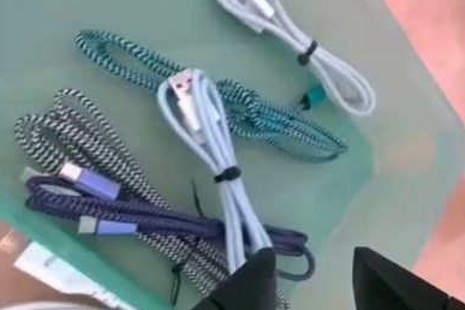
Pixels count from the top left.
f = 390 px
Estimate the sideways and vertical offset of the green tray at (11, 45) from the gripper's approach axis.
left: 12.4 cm; up: 5.8 cm
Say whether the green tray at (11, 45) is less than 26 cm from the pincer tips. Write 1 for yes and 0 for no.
1
